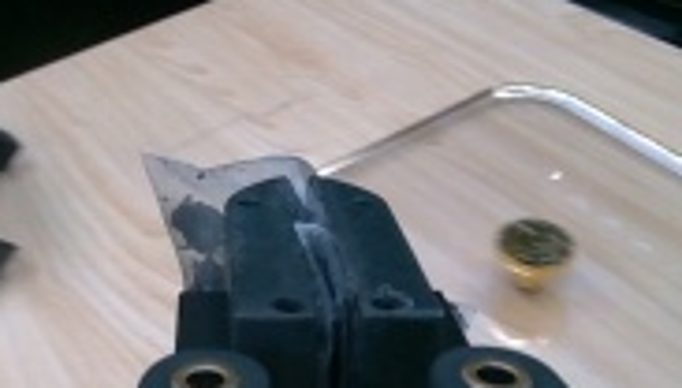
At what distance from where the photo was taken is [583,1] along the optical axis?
169.0cm

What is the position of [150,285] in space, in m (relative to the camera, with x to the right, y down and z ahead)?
(-0.095, 0.046, 0.397)

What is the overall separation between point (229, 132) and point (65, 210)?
0.364 ft

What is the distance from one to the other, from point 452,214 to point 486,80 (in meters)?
0.131

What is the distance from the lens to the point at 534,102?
50.5cm

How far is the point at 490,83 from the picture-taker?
522 mm

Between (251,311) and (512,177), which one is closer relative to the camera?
(251,311)

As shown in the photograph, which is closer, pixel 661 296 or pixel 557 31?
pixel 661 296

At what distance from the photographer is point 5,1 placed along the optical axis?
108.2 cm

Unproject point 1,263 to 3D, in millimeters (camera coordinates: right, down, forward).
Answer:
(-170, 35, 388)

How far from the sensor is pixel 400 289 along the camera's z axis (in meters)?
0.084

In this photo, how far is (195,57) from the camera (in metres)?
0.562

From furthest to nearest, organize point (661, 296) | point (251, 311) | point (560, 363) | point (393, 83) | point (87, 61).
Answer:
point (87, 61)
point (393, 83)
point (661, 296)
point (560, 363)
point (251, 311)

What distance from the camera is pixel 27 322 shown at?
14.98 inches

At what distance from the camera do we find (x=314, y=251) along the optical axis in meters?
0.093

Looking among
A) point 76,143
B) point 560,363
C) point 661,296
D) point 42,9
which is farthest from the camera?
point 42,9

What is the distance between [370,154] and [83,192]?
167 millimetres

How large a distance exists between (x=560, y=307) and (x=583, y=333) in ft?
0.053

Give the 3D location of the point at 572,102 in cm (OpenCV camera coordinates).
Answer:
(13.4, -5.4, 50.0)

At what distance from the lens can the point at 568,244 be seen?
37.3cm

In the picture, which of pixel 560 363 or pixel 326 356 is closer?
pixel 326 356

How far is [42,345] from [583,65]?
1.208 feet

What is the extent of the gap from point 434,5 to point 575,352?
0.317 meters
